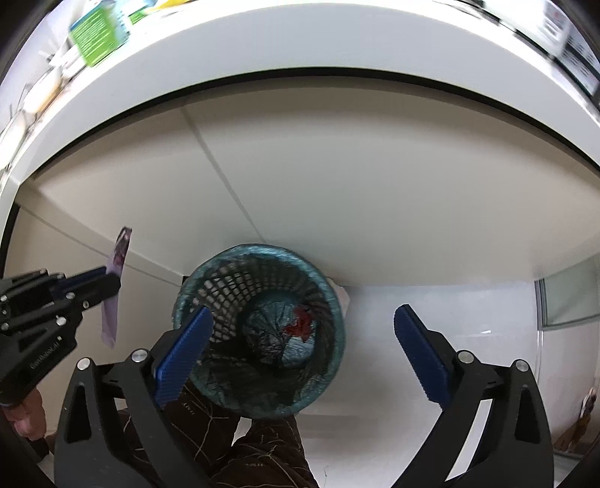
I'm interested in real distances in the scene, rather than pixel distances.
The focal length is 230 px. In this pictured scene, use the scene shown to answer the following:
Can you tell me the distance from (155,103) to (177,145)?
48 millimetres

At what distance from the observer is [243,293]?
492mm

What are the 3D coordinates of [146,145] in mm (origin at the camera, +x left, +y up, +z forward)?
(149, 92, 164)

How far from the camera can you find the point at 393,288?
81.8 cm

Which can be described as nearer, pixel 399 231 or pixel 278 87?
pixel 278 87

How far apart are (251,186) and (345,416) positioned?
851 millimetres

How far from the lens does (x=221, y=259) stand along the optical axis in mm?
366

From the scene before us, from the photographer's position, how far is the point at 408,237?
0.324 m

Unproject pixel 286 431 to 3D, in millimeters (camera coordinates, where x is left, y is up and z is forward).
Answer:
(45, -447, 417)

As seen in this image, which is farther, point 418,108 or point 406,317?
point 418,108

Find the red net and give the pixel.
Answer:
[300,323]

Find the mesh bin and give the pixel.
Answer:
(330,297)

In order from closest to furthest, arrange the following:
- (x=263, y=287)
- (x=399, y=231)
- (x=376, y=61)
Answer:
1. (x=376, y=61)
2. (x=399, y=231)
3. (x=263, y=287)

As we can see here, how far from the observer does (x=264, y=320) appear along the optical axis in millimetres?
559

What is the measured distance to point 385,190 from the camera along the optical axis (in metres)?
0.219

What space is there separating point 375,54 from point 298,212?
21.2 cm

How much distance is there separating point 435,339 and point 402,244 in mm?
300

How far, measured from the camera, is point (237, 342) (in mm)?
487

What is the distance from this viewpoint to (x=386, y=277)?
1.835 ft
